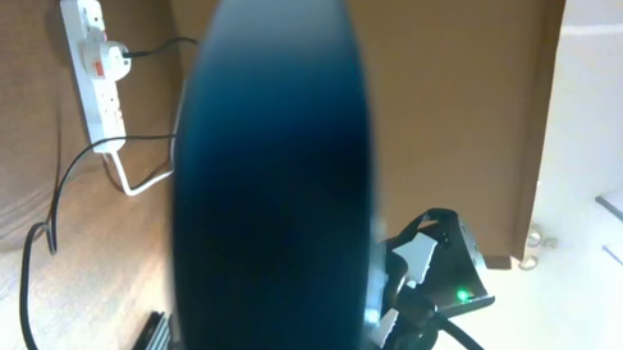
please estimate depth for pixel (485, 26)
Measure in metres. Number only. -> 0.846
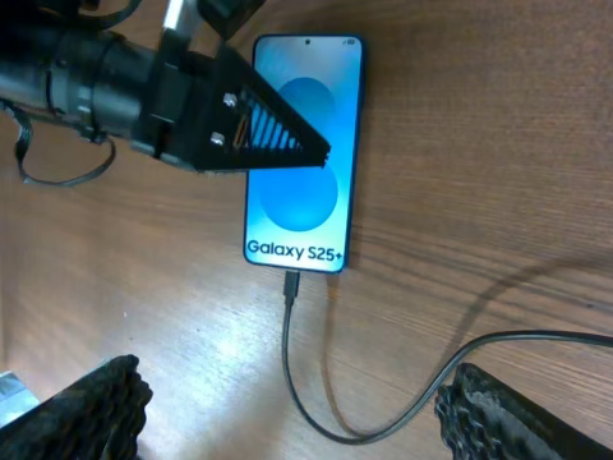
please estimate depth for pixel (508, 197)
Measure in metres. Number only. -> 0.228
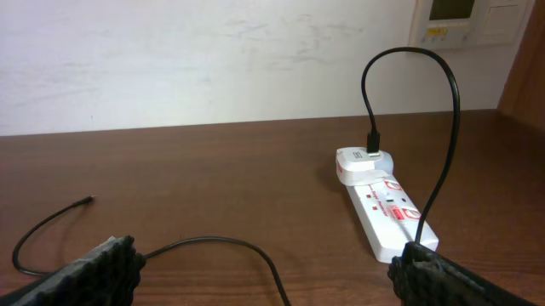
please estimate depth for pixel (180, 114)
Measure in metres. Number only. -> 0.616
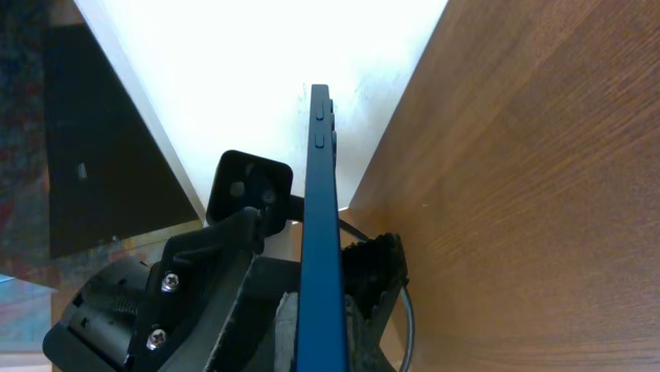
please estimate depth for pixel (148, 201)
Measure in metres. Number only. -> 1.102
